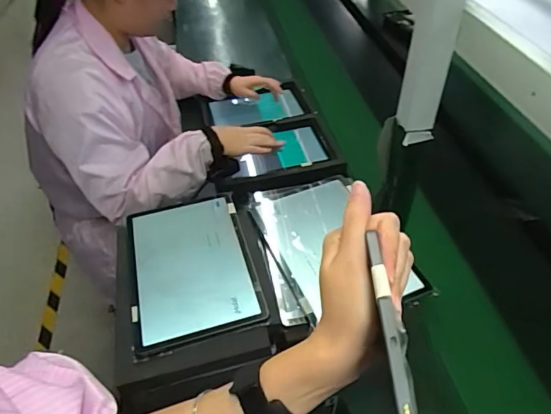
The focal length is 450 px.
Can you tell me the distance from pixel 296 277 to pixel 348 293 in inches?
12.77

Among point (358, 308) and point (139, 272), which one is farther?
point (139, 272)

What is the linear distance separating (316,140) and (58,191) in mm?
641

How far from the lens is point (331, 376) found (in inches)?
11.43

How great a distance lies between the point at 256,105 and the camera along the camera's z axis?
50.46 inches

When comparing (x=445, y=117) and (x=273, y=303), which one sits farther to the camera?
(x=445, y=117)

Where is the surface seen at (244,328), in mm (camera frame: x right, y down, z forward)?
(-39, 153, 562)

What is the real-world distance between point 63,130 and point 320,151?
1.980 feet

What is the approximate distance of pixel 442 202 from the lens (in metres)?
1.109

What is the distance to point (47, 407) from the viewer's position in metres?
0.290

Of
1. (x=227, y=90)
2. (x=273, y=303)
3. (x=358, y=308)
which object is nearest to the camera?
(x=358, y=308)

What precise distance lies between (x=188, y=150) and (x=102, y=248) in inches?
15.22

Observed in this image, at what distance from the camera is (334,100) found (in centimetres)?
186.6

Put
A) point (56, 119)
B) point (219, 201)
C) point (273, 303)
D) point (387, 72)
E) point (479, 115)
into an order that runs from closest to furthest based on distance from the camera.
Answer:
1. point (273, 303)
2. point (219, 201)
3. point (56, 119)
4. point (479, 115)
5. point (387, 72)

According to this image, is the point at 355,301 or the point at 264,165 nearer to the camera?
the point at 355,301

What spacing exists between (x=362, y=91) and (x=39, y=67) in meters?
1.279

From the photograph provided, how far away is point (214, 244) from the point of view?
0.662m

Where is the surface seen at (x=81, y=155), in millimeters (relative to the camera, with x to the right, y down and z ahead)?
(-391, -104, 914)

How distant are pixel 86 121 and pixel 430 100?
0.617 metres

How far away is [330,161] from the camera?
39.63 inches

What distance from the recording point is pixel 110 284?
1140 mm

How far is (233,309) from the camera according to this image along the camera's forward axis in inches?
22.83

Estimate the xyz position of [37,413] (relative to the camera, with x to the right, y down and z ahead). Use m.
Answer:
(-0.150, 0.130, 0.285)
